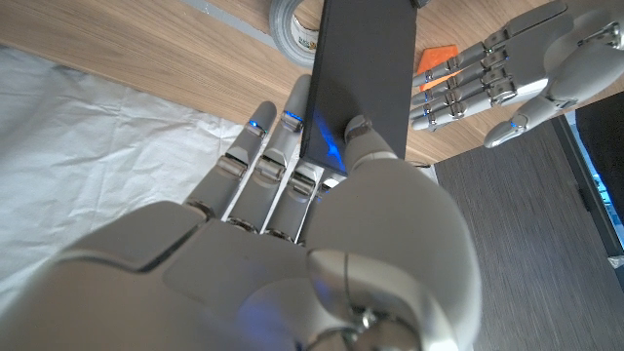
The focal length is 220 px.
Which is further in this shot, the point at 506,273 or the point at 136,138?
the point at 506,273

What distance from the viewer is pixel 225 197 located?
10.0cm

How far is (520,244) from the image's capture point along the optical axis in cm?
144.8

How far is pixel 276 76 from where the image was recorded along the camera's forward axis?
1.501 feet

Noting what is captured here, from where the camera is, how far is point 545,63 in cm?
23.0

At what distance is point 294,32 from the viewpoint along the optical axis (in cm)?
32.9

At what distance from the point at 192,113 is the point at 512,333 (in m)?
2.115

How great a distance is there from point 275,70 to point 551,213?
74.13 inches

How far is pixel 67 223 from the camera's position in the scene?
1.215ft

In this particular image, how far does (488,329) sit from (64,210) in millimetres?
2206

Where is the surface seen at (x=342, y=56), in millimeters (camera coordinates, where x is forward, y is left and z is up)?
(131, -21, 70)

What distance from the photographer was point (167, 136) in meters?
0.490

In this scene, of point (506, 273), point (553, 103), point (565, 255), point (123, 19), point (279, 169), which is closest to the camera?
point (279, 169)

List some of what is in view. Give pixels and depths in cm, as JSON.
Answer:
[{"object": "cover", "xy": [361, 67], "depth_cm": 14.3}]

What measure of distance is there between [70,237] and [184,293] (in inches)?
19.47

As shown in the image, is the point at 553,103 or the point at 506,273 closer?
the point at 553,103

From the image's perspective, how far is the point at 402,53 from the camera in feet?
0.589

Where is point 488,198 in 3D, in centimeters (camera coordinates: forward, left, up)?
(164.1, -137.7, -12.2)
